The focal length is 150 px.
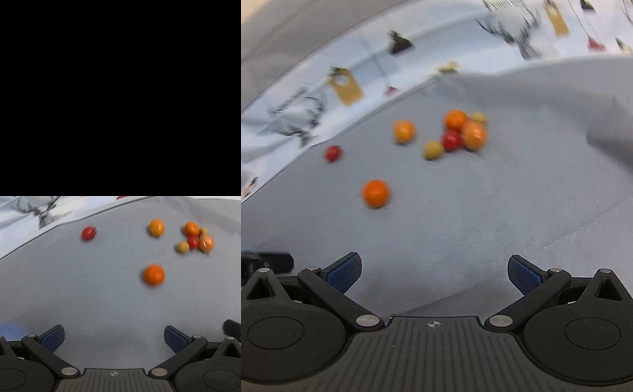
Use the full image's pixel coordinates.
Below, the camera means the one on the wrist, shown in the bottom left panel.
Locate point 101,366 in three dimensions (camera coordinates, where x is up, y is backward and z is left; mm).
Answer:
(-113, -219, 28)

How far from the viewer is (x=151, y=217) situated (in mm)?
341

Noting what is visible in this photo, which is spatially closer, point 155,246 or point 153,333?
point 153,333

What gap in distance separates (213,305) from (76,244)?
31.2 centimetres

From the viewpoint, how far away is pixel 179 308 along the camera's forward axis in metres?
0.251

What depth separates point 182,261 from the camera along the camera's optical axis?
29.0 cm

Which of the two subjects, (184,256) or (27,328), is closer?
(27,328)

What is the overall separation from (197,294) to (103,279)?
0.179 metres

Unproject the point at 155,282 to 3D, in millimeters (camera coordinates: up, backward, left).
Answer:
(20, -259, -59)

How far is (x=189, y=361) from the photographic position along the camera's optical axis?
0.069 metres

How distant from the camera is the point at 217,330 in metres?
0.228

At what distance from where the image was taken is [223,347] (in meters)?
0.073

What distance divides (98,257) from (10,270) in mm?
229

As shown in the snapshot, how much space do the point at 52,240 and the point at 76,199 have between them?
17.3 centimetres

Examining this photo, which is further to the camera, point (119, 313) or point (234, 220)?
point (234, 220)

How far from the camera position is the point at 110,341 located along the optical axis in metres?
0.236

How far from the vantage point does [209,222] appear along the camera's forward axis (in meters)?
0.327

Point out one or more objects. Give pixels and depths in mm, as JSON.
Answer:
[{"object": "grey counter", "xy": [57, 296], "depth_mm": 273}, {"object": "red fruit", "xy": [88, 233], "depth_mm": 310}]
